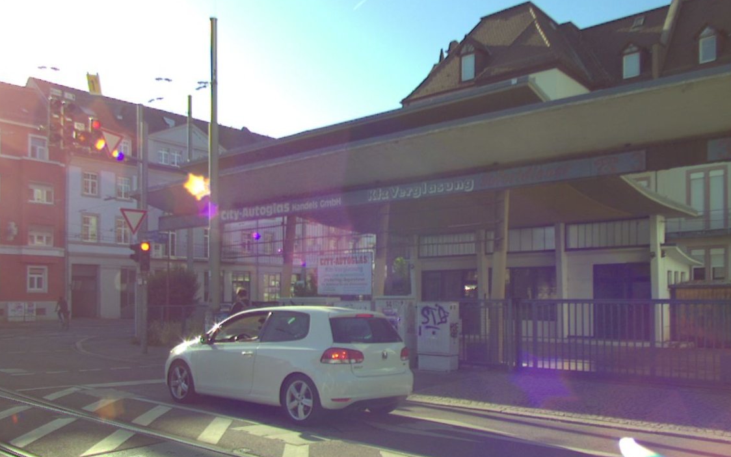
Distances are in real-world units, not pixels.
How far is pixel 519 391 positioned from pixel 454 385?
1.31 meters

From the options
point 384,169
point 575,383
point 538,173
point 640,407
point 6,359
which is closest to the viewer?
point 640,407

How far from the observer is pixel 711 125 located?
11.3 m

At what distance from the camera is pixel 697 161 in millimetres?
11426

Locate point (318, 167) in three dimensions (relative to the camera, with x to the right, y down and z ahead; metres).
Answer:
(-1.15, -1.44, 16.02)

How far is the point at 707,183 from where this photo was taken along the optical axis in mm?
34123

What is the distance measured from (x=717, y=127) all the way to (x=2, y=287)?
50428 mm

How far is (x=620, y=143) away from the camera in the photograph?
12.3m

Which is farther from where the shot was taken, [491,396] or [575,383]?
[575,383]

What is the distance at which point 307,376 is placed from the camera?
25.1 ft

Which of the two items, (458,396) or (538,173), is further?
(538,173)

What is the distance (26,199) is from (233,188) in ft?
128

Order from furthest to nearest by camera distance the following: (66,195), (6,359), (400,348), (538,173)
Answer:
(66,195) → (6,359) → (538,173) → (400,348)

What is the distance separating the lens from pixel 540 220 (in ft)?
74.3

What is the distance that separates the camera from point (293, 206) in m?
17.8

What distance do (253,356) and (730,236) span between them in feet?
104

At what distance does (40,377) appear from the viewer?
13.0 m

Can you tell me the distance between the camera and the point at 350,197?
1645 centimetres

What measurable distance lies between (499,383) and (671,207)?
38.0 ft

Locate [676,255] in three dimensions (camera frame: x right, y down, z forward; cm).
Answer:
(1065, 93, 2253)

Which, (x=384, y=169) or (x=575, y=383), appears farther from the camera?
(x=384, y=169)

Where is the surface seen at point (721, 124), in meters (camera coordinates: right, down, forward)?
(5.97, -1.68, 11.23)

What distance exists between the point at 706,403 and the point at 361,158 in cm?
868
